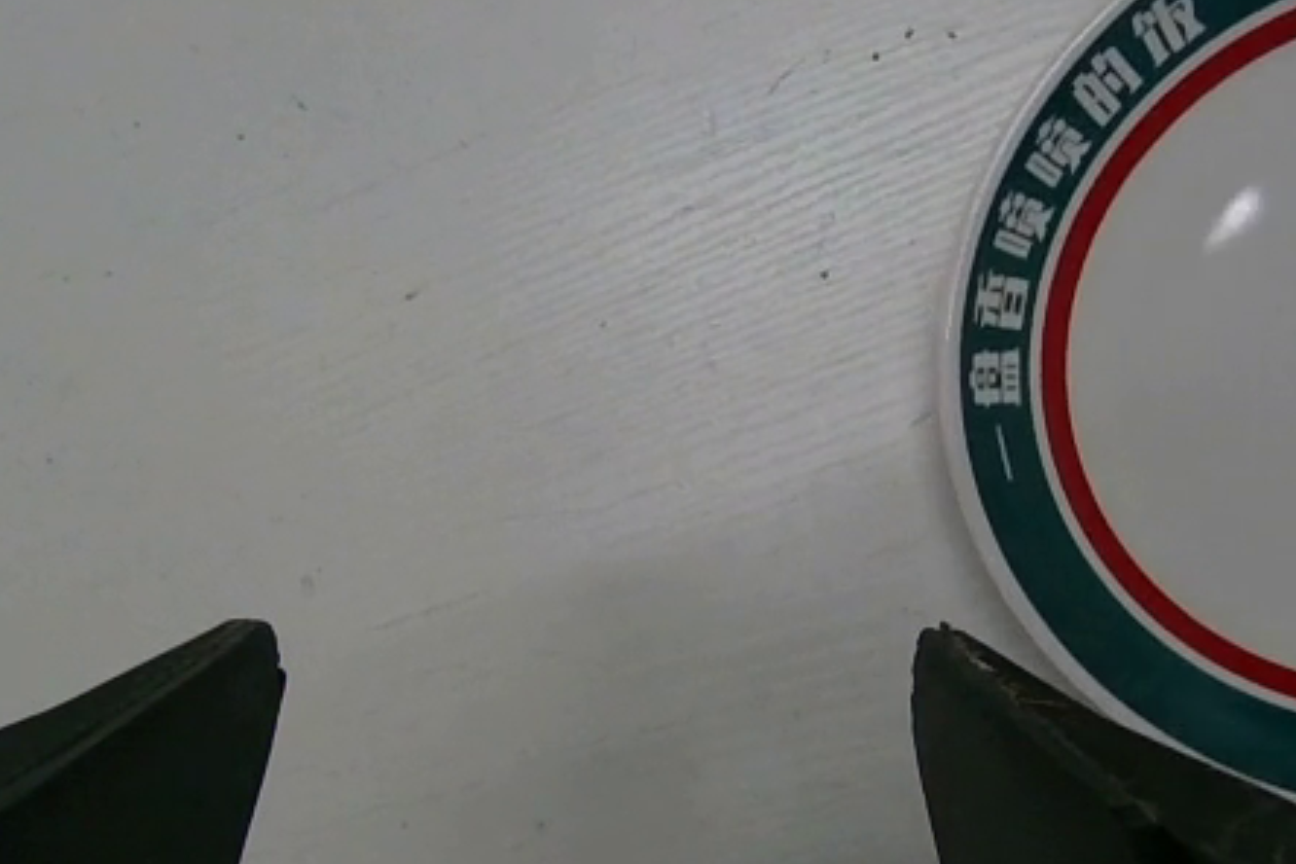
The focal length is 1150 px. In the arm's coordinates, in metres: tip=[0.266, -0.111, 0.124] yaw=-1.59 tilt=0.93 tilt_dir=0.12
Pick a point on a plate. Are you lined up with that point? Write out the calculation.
Plate: pixel (1265, 410)
Going straight down, the gripper lands at: (699, 615)
Gap right in the image ≈ 0.116 m
Gap up in the image ≈ 0.042 m
Image right, in the arm's axes = (cos(yaw), sin(yaw)) = (cos(-1.59), sin(-1.59)) = (-0.019, -1.000)
Image up, in the arm's axes = (-sin(yaw), cos(yaw)) = (1.000, -0.019)
Move = gap right * image right + gap up * image up = 0.116 * (-0.019, -1.000) + 0.042 * (1.000, -0.019) = (0.040, -0.117) m
Goal = tip + move = (0.266, -0.111) + (0.040, -0.117) = (0.306, -0.228) m
Distance to move = sqrt(0.040^2 + (-0.117)^2) = 0.124 m
Lined up (within 0.02 m)? 0.124 >= 0.02, so no
